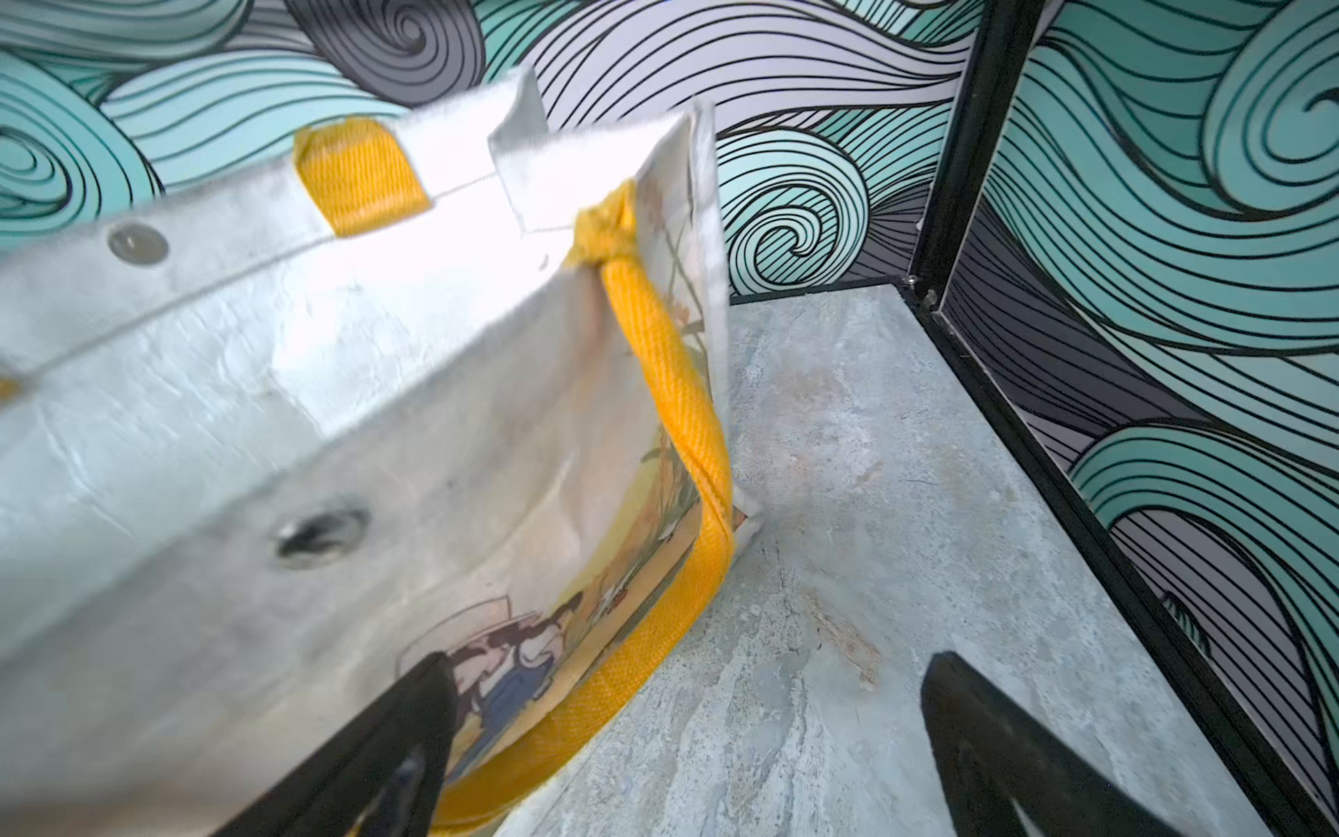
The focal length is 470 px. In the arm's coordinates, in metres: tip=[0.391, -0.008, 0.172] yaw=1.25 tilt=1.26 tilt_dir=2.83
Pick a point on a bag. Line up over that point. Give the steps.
Bag: at (356, 515)
Spot straight below the gripper: (700, 816)
Offset right in the picture ≈ -0.056 m
Offset up in the picture ≈ 0.014 m
Picture right, in the arm's axes = (cos(yaw), sin(yaw)) = (cos(1.25), sin(1.25)) = (0.315, 0.949)
Picture up, in the arm's axes = (-sin(yaw), cos(yaw)) = (-0.949, 0.315)
Move = offset right × picture right + offset up × picture up = -0.056 × (0.315, 0.949) + 0.014 × (-0.949, 0.315) = (-0.031, -0.049) m
New position = tip + move = (0.391, -0.008) + (-0.031, -0.049) = (0.360, -0.057) m
Distance to move = √((-0.031)² + (-0.049)²) = 0.058 m
Lined up to begin with (within 0.02 m)? 0.058 ≥ 0.02, so no
